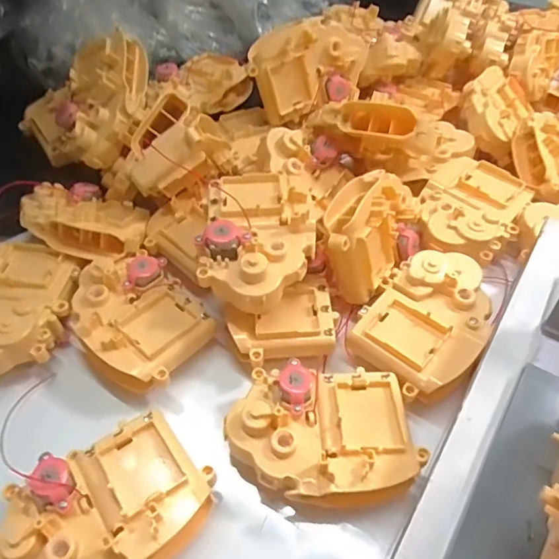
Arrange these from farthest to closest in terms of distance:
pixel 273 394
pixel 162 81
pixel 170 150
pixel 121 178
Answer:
1. pixel 162 81
2. pixel 121 178
3. pixel 170 150
4. pixel 273 394

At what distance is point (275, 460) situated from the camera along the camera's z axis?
0.252m

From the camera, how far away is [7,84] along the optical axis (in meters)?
0.474

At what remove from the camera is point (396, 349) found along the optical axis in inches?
11.33

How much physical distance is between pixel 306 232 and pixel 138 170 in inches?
4.89

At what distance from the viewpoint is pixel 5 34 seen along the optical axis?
17.19 inches

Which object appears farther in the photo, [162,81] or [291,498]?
[162,81]

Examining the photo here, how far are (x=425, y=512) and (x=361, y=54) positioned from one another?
35.5 cm

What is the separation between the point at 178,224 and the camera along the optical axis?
0.359 metres

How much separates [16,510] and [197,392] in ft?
0.357

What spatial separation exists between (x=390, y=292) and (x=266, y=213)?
0.095 meters

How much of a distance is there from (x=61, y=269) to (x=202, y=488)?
178 millimetres

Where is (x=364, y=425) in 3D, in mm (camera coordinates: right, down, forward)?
(47, 81, 273)

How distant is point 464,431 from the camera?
0.217m

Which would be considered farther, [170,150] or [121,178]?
[121,178]

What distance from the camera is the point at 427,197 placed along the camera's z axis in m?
0.373

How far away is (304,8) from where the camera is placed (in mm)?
530

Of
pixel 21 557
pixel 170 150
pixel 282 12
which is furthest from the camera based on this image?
pixel 282 12

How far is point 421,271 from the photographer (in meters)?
0.315

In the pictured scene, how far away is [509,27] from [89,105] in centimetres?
37.1

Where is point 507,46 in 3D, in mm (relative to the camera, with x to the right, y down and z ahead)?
(212, -216, 455)

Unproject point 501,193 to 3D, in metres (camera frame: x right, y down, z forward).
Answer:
(0.167, -0.065, 0.368)

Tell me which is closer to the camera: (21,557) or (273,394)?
(21,557)
